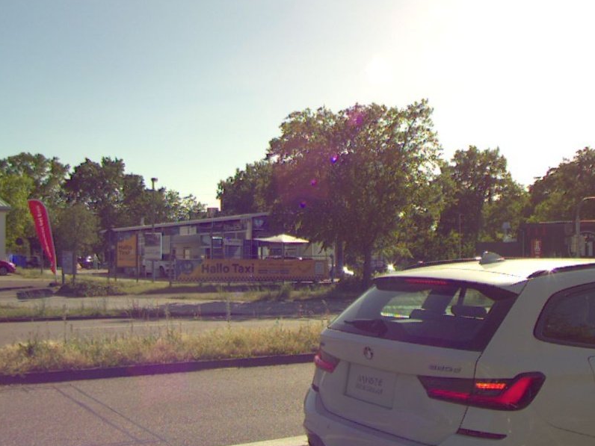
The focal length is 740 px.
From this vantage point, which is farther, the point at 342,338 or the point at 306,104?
the point at 306,104

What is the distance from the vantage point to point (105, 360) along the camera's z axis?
28.5 ft

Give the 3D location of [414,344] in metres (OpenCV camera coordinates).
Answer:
(0.56, 0.57, 3.57)

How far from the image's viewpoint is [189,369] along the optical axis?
873 centimetres

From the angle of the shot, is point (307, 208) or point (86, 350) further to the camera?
point (307, 208)

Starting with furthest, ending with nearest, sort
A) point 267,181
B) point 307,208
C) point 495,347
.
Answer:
1. point 267,181
2. point 307,208
3. point 495,347

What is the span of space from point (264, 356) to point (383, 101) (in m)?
25.1

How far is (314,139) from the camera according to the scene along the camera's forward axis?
31.9 meters

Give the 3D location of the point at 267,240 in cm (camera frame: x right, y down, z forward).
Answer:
(-185, 101, 4534)

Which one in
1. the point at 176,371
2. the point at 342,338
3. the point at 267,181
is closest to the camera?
the point at 342,338

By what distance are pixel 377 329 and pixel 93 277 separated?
2847 centimetres

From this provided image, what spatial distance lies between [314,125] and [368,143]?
2.87 m

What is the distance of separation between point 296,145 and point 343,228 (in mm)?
3940

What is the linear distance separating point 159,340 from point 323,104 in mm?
25753

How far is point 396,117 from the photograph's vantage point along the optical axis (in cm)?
3260

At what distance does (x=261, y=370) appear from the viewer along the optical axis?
8966 mm

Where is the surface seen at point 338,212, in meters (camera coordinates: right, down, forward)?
(1.79, -0.44, 31.98)

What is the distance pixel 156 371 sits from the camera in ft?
29.0

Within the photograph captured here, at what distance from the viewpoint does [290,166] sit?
33.5m

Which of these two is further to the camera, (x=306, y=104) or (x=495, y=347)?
(x=306, y=104)

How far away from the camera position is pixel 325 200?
3276cm

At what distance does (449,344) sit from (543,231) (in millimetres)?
79377

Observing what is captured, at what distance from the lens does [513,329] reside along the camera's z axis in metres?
3.53
